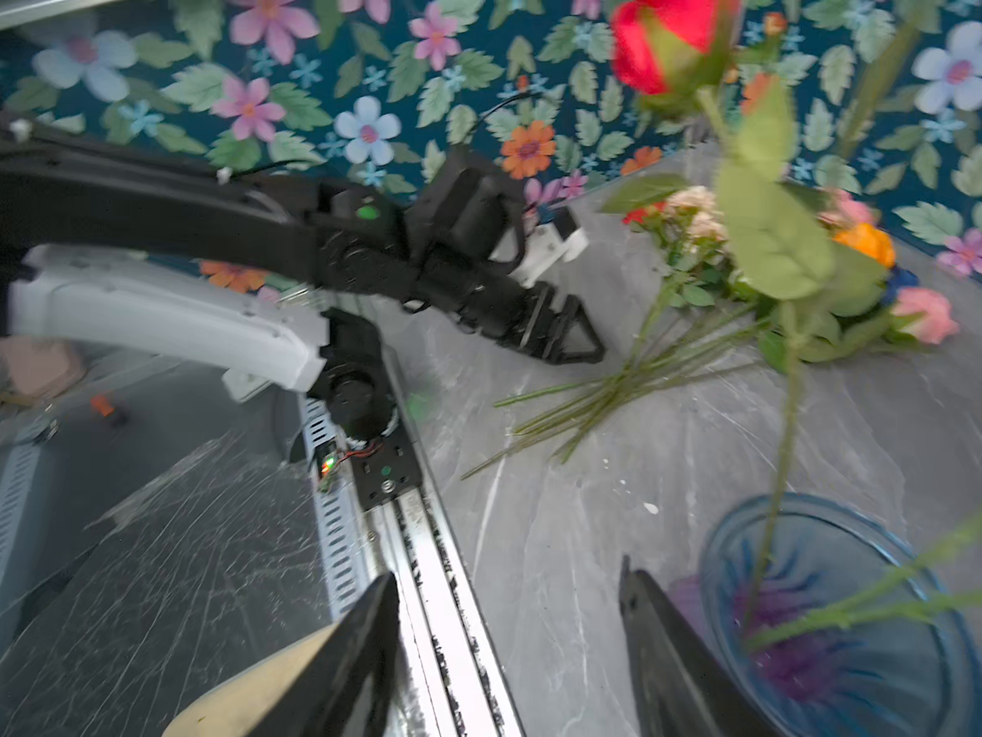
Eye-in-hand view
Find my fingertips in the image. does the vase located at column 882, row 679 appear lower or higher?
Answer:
Lower
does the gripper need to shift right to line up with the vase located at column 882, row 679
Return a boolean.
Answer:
True
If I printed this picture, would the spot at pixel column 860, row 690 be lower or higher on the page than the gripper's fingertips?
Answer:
Lower
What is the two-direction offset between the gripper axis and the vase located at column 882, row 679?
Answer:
Right 161 mm, down 110 mm
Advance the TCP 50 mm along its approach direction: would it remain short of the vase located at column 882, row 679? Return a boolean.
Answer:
False
